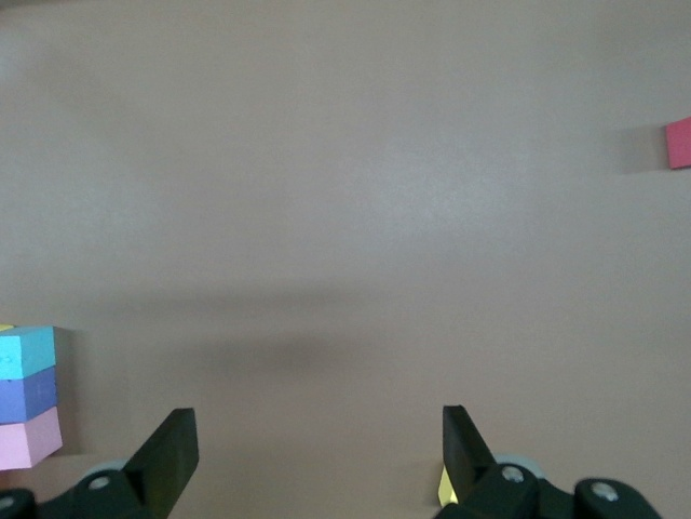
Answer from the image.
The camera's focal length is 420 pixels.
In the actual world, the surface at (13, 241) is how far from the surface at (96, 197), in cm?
14.3cm.
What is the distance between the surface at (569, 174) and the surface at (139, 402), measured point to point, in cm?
69.5cm.
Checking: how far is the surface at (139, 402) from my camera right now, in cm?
61.4cm.
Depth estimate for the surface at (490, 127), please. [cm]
56.8cm.
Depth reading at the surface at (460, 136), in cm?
57.0cm.
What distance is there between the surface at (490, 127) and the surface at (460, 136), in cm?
4.3cm.
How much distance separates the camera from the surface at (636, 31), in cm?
55.1cm.
